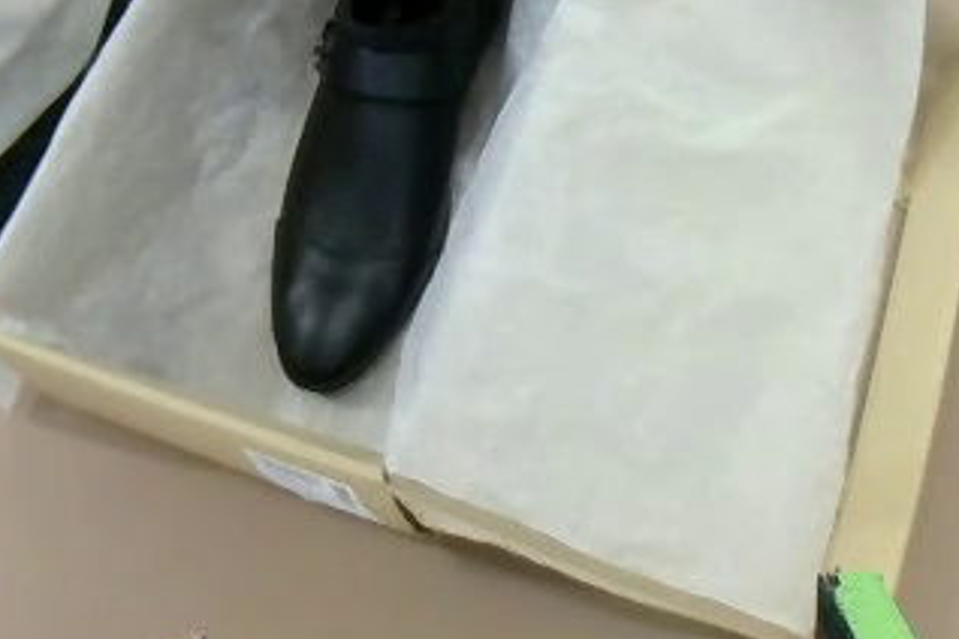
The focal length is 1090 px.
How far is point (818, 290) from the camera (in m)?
0.463
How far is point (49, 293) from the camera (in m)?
0.481
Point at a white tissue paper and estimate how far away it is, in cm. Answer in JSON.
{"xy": [628, 381], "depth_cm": 41.8}
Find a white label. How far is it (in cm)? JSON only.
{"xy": [266, 462], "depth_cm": 43.8}
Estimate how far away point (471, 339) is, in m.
0.403
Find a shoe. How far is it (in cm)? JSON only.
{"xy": [366, 197], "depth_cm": 48.8}
